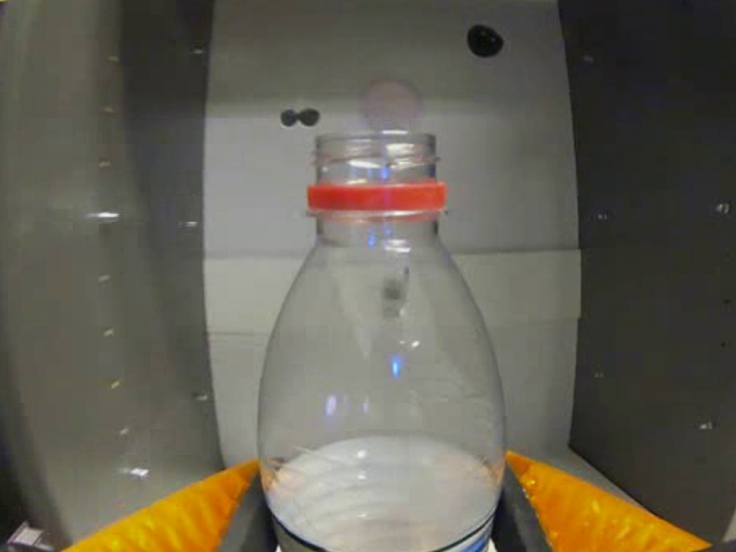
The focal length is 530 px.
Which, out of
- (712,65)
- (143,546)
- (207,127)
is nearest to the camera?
(143,546)

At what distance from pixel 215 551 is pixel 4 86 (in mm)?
190

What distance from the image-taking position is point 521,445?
1.684ft

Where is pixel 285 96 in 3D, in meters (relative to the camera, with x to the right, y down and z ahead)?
(-0.079, -0.190, 0.454)

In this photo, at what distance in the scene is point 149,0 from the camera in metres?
0.269

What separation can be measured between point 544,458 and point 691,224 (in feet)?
1.067

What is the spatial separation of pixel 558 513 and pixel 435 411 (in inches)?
1.74

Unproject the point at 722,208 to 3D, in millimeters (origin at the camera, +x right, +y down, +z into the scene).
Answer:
(222, -41, 267)

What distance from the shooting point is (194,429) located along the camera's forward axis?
15.51 inches

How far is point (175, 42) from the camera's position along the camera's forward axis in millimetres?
333

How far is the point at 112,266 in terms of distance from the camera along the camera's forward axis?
10.07 inches

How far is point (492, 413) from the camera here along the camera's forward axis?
0.357ft

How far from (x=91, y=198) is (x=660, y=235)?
0.376 metres

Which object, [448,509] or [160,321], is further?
[160,321]

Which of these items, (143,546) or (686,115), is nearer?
(143,546)

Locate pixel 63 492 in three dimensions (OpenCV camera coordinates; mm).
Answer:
(-131, 112, 179)

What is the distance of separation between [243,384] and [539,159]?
1.245ft

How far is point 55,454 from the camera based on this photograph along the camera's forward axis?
0.591 feet

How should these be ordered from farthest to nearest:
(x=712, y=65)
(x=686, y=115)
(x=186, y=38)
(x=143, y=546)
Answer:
(x=186, y=38)
(x=686, y=115)
(x=712, y=65)
(x=143, y=546)

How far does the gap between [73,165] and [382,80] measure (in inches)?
13.19

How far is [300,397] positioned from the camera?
4.09 inches

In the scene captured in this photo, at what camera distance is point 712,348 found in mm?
282

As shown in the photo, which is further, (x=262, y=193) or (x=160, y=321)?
(x=262, y=193)
